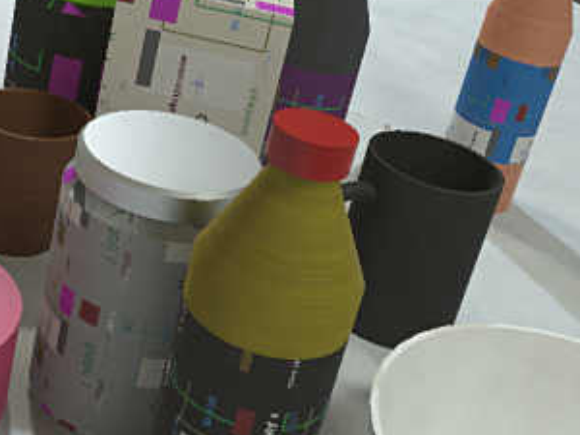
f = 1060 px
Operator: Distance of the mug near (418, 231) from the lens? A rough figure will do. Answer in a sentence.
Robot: From the lens, the mug near (418, 231) is about 22 inches away.
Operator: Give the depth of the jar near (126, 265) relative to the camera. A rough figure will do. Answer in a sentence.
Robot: The z-distance from the camera to the jar near (126, 265) is 17 inches.
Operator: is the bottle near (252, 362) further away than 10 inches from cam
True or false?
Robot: true
